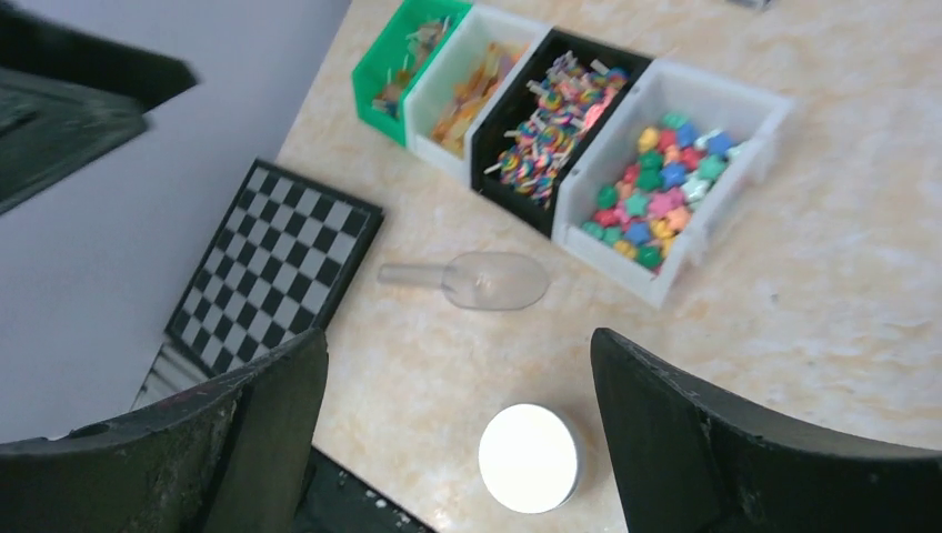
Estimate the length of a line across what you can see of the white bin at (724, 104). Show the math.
Actual size ~ 18.5 cm
Opposite edges: (597, 268), (736, 81)
Size in the image = sqrt((736 - 597)**2 + (268 - 81)**2) = 233 px
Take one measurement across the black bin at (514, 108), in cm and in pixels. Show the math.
Actual size ~ 18.2 cm
Opposite edges: (500, 205), (595, 41)
Size in the image = sqrt((595 - 500)**2 + (205 - 41)**2) = 190 px
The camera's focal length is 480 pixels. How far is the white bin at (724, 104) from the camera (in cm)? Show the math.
Distance from the camera = focal length * actual size / size in the image = 480 * 18.5 / 233 = 38.1 cm
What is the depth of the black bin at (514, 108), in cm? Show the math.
Distance from the camera = focal length * actual size / size in the image = 480 * 18.2 / 190 = 46.0 cm
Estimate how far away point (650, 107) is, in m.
0.44
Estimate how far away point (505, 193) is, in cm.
49.5
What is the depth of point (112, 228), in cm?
67.1
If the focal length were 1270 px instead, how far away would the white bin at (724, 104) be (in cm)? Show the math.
Distance from the camera = focal length * actual size / size in the image = 1270 * 18.5 / 233 = 100.8 cm
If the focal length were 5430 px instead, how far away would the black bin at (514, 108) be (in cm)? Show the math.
Distance from the camera = focal length * actual size / size in the image = 5430 * 18.2 / 190 = 520.1 cm
